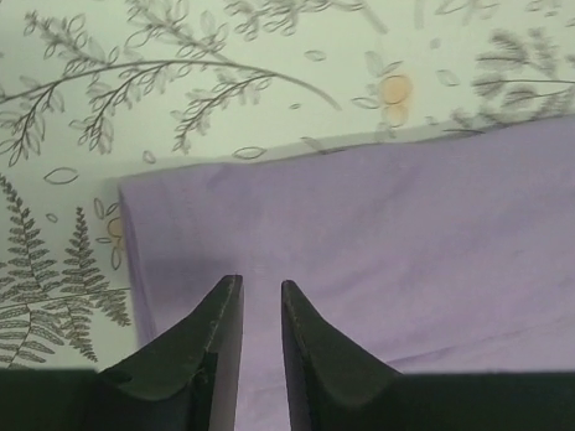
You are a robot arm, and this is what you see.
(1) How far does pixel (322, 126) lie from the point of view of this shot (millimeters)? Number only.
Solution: 188
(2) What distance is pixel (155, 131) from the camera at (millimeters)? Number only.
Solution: 169
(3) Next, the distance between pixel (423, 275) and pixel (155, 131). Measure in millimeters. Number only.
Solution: 132
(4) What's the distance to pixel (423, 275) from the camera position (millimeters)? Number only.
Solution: 221
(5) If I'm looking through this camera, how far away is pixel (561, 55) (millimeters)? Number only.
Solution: 213
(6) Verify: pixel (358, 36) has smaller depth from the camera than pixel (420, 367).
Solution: yes
